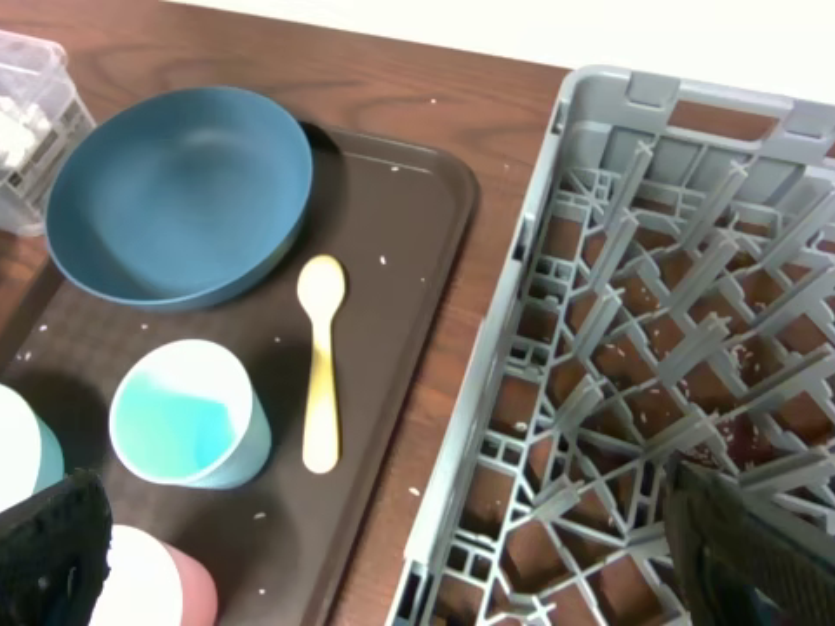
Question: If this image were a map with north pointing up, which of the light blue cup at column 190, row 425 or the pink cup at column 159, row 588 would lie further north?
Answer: The light blue cup.

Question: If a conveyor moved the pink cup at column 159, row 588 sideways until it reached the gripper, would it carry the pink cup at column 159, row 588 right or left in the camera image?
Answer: Right.

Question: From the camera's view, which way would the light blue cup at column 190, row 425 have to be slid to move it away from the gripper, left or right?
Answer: Left.

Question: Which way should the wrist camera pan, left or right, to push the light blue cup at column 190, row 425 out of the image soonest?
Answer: Right.

